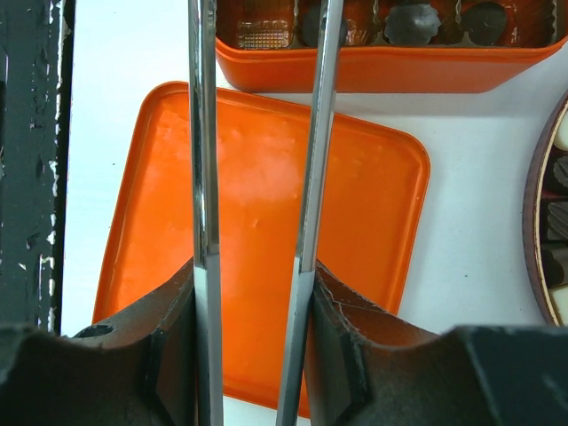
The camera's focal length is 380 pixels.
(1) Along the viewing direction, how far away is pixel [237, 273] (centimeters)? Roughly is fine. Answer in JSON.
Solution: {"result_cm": 25}
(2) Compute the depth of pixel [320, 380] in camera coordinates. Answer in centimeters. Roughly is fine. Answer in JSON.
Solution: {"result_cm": 9}
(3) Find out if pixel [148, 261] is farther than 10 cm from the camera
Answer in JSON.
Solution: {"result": true}
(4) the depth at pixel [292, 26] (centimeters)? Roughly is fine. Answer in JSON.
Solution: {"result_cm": 24}
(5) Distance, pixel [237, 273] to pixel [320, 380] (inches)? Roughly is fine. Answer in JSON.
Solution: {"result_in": 6}
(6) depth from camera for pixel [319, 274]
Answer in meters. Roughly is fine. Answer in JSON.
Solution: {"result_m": 0.11}
